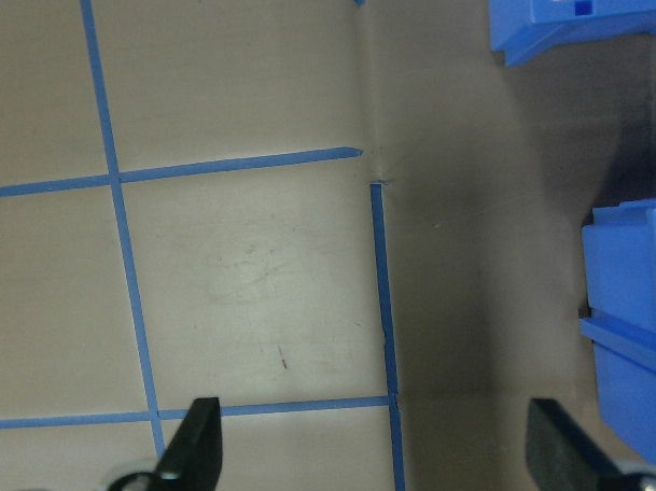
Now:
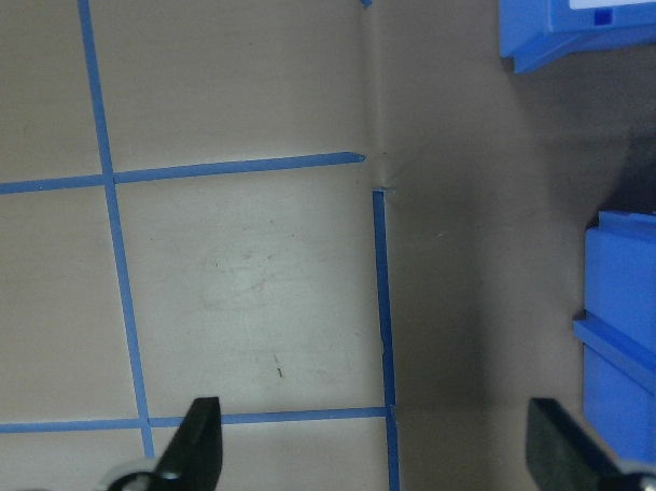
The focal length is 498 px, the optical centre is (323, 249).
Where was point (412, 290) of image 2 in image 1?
[411, 280]
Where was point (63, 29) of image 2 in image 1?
[68, 35]
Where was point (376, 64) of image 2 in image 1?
[371, 60]
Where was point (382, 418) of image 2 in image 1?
[386, 407]
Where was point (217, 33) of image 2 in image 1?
[216, 36]
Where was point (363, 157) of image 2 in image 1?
[360, 152]
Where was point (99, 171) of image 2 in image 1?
[105, 171]
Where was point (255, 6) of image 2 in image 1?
[253, 9]
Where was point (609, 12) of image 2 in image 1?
[589, 3]
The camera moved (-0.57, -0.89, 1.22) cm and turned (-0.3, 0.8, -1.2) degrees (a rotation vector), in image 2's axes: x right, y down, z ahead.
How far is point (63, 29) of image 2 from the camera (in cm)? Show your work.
In image 1: (68, 35)
Lens distortion: small
Without the rotation = (68, 35) rotated by (0.3, -0.8, 1.2) degrees = (63, 25)
Disparity in y = 25 - 29 = -4 px, too small to triangulate
Estimated depth ≈ 42.9 cm
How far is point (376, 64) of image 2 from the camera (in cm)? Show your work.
In image 1: (371, 60)
Lens distortion: small
Without the rotation = (371, 60) rotated by (0.3, -0.8, 1.2) degrees = (368, 58)
Disparity in x = 368 - 376 = -8 px, too small to triangulate
Estimated depth ≈ 41.6 cm
